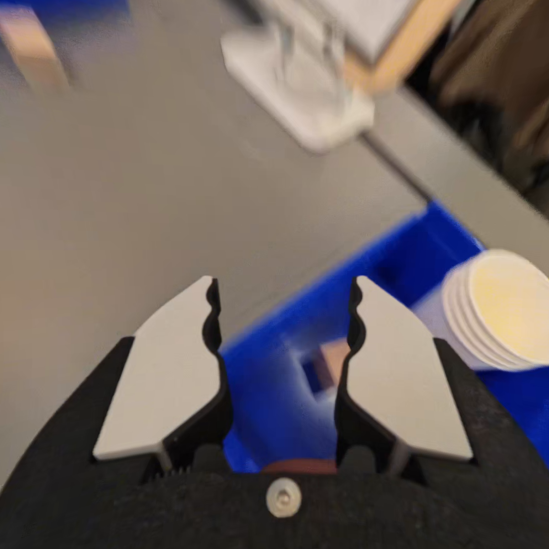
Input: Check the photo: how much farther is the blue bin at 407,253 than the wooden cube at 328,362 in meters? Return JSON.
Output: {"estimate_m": 0.073}
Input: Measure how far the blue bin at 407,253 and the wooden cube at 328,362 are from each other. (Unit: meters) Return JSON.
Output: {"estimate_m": 0.165}
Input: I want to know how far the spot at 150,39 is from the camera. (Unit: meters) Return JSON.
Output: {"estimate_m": 0.468}
